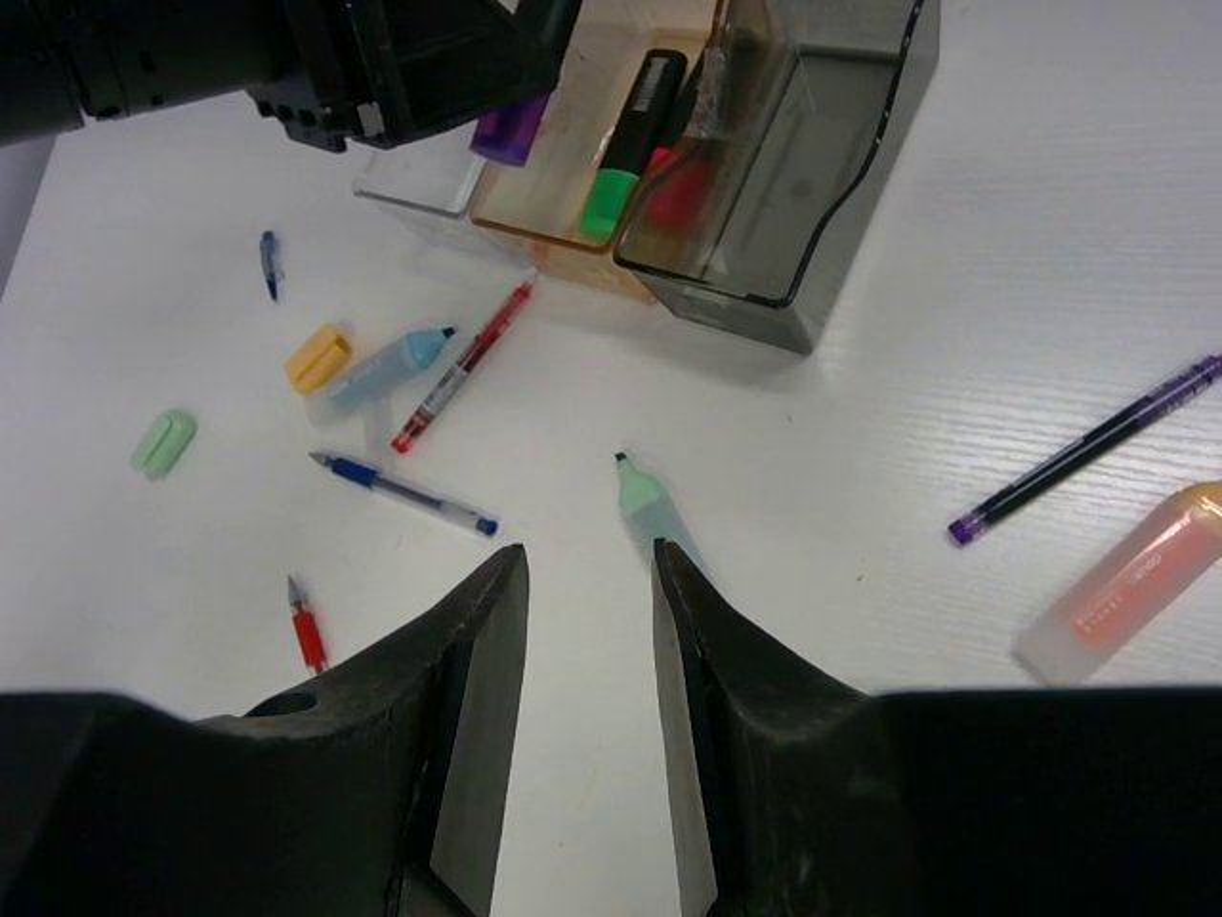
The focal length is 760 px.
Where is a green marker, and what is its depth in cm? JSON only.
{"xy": [652, 514], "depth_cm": 33.5}
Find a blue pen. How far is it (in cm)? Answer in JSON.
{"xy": [451, 511], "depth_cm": 39.0}
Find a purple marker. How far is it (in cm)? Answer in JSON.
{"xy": [1194, 381], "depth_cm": 26.9}
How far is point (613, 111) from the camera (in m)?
0.400
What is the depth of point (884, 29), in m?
0.336
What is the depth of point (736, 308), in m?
0.306
